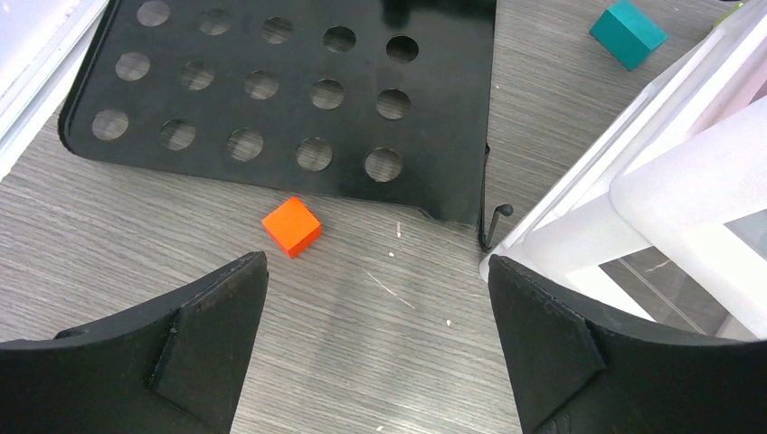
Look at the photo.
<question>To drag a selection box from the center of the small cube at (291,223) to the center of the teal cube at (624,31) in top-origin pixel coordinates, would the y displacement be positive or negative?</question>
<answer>negative</answer>
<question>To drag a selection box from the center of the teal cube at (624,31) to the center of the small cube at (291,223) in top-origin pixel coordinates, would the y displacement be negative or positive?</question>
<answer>positive</answer>
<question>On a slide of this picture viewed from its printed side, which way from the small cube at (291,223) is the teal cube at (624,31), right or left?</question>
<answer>right</answer>
